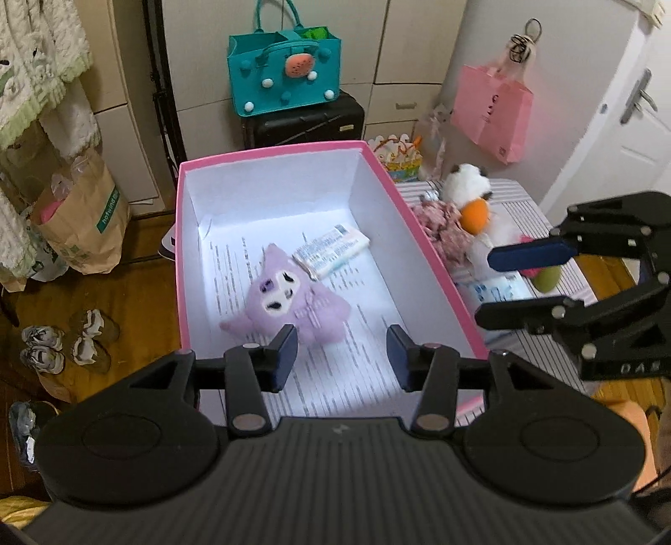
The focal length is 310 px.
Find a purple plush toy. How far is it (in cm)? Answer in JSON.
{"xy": [283, 296], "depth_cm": 29.1}
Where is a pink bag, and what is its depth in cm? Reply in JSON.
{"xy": [492, 105], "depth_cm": 87.5}
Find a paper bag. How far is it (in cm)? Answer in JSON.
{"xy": [84, 231], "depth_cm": 71.1}
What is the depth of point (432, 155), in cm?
126.4
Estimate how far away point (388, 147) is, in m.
1.275
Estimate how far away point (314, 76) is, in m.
0.730
